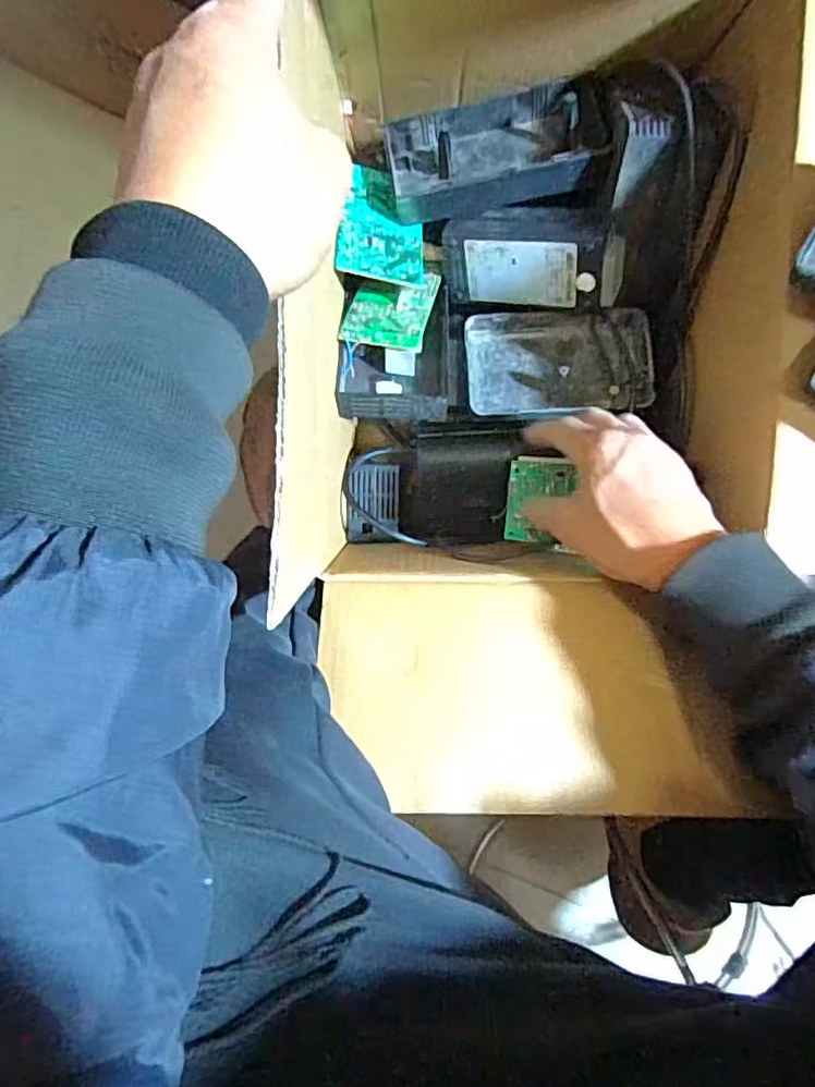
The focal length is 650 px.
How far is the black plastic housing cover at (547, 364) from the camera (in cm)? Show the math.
Opposite edges: (466, 368), (652, 359)
Physical size ≈ 15.4 cm
Apparent size = √((652 − 466)² + (368 − 359)²) = 186 px
Depth = focal length × physical size ÷ apparent size = 650 × 15.4 ÷ 186 = 53.8 cm
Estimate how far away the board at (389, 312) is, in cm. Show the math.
Opposite edges: (344, 313), (432, 312)
Physical size ≈ 6.9 cm
Apparent size = √((432 − 344)² + (313 − 312)²) = 88 px
Depth = focal length × physical size ÷ apparent size = 650 × 6.9 ÷ 88 = 51.0 cm
